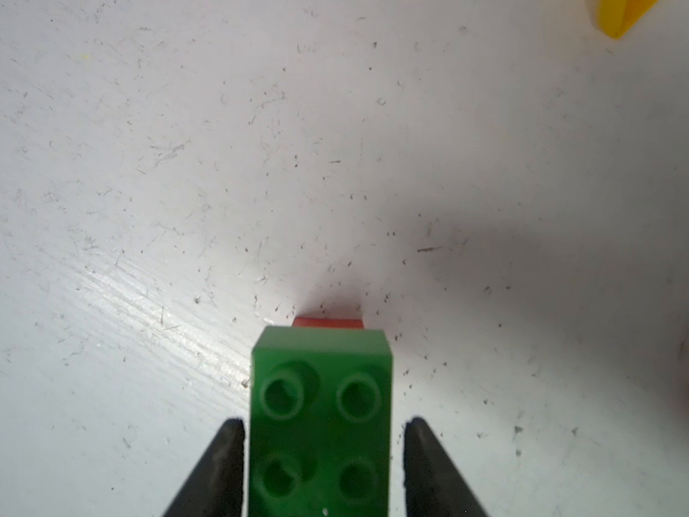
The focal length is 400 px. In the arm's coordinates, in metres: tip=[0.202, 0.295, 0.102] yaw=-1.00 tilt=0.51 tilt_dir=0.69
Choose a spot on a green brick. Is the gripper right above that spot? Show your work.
Green brick: at (321, 372)
Going straight down, the gripper lands at: (326, 440)
Gap right in the image: about -0.001 m
Gap up in the image: about 0.019 m
Image right, in the arm's axes = (cos(yaw), sin(yaw)) = (cos(-1.00), sin(-1.00)) = (0.540, -0.841)
Image up, in the arm's axes = (-sin(yaw), cos(yaw)) = (0.841, 0.540)
Move = gap right * image right + gap up * image up = -0.001 * (0.540, -0.841) + 0.019 * (0.841, 0.540) = (0.015, 0.011) m
Goal = tip + move = (0.202, 0.295) + (0.015, 0.011) = (0.217, 0.306) m
Distance to move = sqrt(0.015^2 + 0.011^2) = 0.019 m
Lined up (within 0.02 m)? 0.019 < 0.02, so yes
